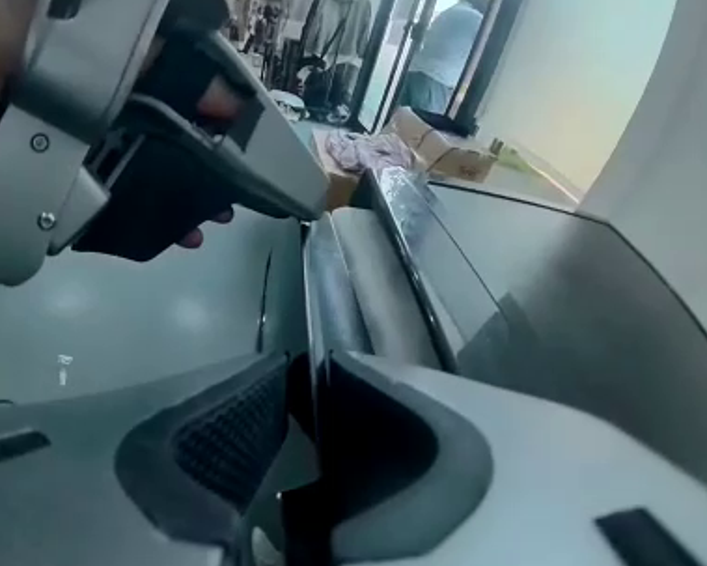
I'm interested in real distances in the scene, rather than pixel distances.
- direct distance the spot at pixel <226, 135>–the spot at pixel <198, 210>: 5.5 cm
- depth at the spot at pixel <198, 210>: 12.4 cm
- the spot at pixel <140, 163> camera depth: 9.6 cm
